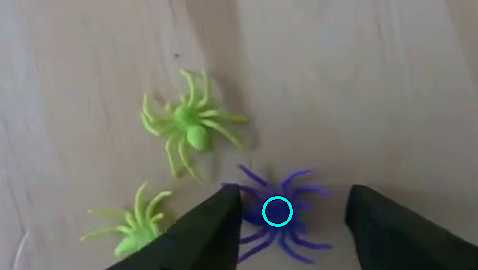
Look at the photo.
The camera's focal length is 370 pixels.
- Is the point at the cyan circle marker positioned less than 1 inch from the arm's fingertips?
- yes
